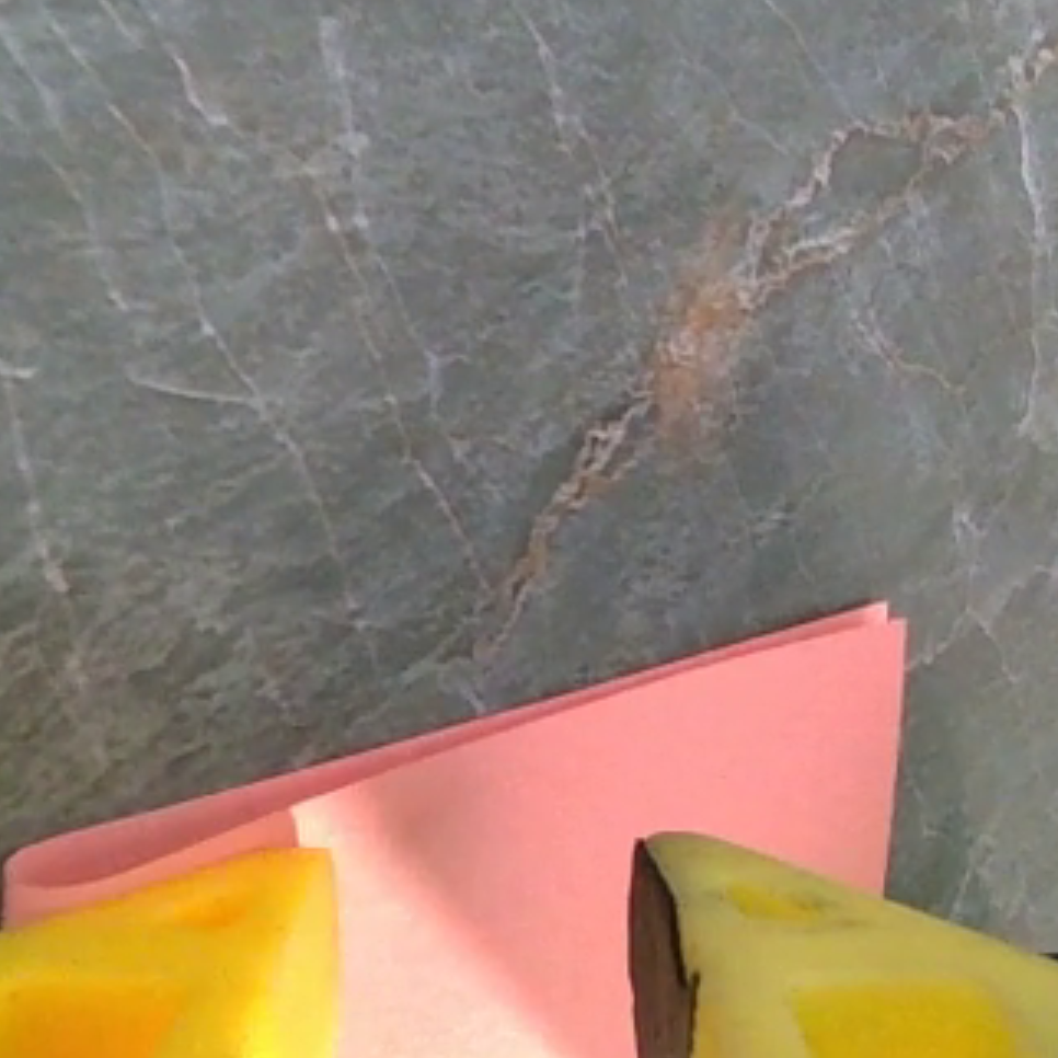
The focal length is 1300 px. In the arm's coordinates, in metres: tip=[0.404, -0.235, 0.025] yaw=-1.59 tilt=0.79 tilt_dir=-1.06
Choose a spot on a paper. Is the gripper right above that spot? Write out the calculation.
Paper: at (645, 773)
Where the gripper would land: (386, 868)
Error right in the image ≈ 0.029 m
Error up in the image ≈ 0.002 m
Image right, in the arm's axes = (cos(yaw), sin(yaw)) = (cos(-1.59), sin(-1.59)) = (-0.019, -1.000)
Image up, in the arm's axes = (-sin(yaw), cos(yaw)) = (1.000, -0.019)
Move = error right * image right + error up * image up = 0.029 * (-0.019, -1.000) + 0.002 * (1.000, -0.019) = (0.001, -0.029) m
Target = tip + move = (0.404, -0.235) + (0.001, -0.029) = (0.405, -0.264) m
Length of the move = sqrt(0.001^2 + (-0.029)^2) = 0.029 m
Lined up (within 0.02 m)? 0.029 >= 0.02, so no
